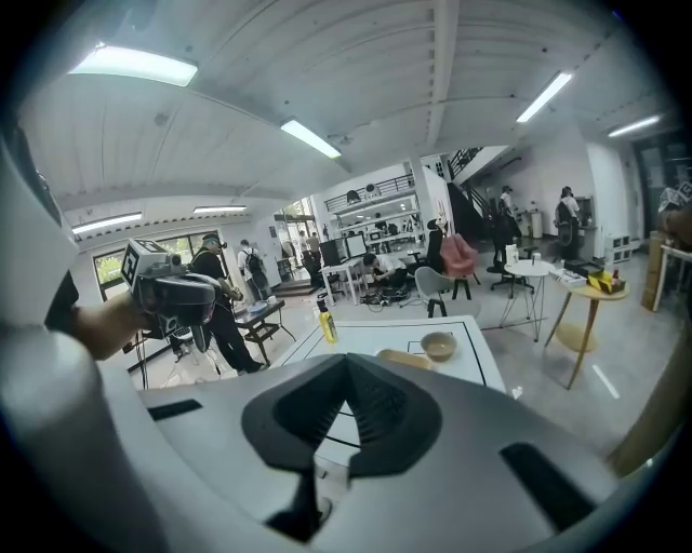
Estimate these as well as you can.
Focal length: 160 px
(1) What depth does the camera see the spot at column 474, row 287 at?
Solution: 229 cm
(2) What depth does the camera see the spot at column 354, row 271 at?
Solution: 327 cm
(3) What depth does the camera see the spot at column 350, row 248 at?
Solution: 325 cm
(4) What depth does the camera see the spot at column 294, row 336 at?
Solution: 238 cm
(5) What depth does the camera see the spot at column 381, row 238 at?
Solution: 339 cm
(6) What depth does the camera see the spot at column 413, row 273 at?
Solution: 262 cm
(7) From this vantage point, how far off is the spot at column 327, row 184?
Solution: 382 cm
